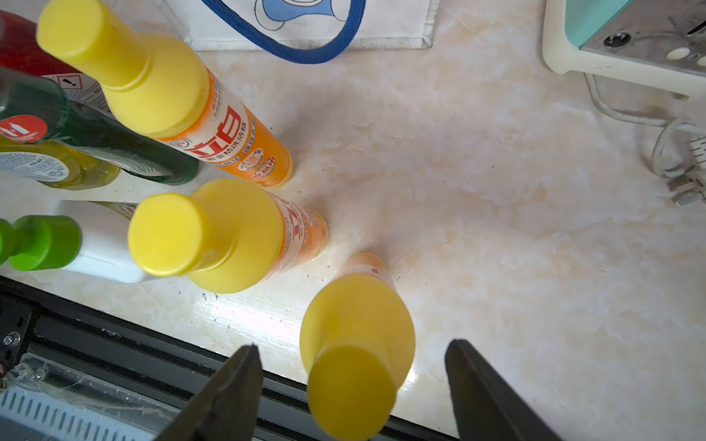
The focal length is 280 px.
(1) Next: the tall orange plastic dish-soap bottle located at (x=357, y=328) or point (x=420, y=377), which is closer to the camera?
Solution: tall orange plastic dish-soap bottle located at (x=357, y=328)
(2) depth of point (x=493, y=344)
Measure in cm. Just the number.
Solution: 32.1
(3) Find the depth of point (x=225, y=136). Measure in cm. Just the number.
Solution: 18.7
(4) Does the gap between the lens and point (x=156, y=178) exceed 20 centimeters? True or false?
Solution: True
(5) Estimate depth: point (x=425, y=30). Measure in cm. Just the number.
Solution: 32.9
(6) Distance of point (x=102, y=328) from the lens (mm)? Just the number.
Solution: 350
